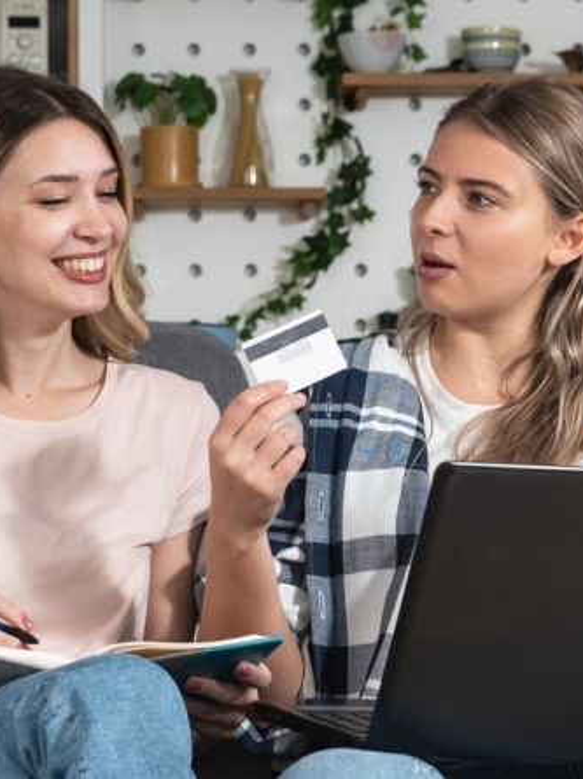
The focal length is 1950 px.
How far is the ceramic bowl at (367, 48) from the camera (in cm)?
499.6
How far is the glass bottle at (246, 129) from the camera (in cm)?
503.5
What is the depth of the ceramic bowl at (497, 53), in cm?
498.0
